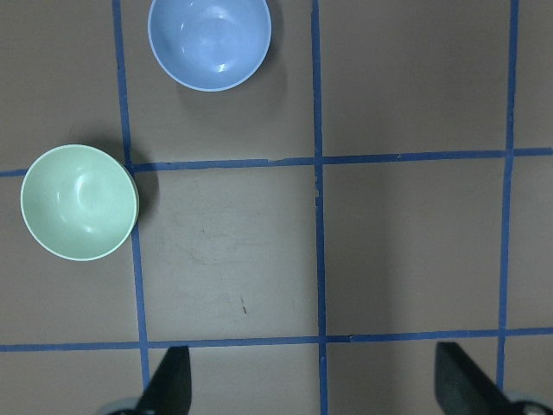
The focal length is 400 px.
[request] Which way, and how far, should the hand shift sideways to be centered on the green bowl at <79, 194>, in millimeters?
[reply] 270 mm left
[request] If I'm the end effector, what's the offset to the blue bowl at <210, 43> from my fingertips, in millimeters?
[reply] 98 mm left, 220 mm up, 352 mm forward
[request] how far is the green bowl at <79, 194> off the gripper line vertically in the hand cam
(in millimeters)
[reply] 35 mm up
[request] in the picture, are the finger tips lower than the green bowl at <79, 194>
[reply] yes
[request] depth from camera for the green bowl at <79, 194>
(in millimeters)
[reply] 512 mm
